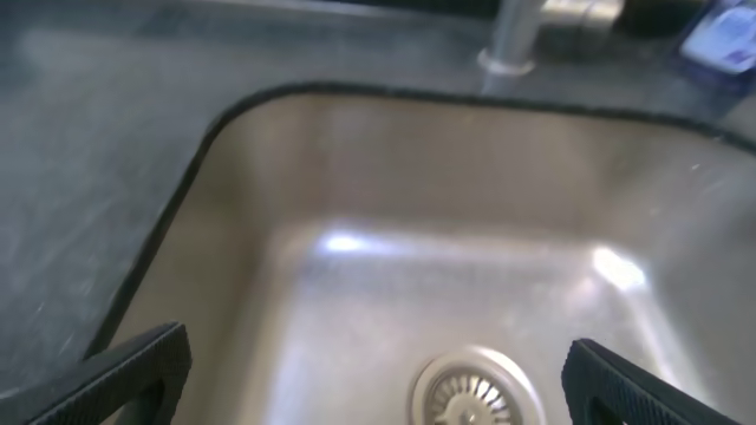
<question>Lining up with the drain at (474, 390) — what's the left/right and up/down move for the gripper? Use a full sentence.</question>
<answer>To center the drain at (474, 390) on the tool axis, the gripper moves 85mm to the right and 224mm down.</answer>
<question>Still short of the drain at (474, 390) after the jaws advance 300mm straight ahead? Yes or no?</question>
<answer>No</answer>
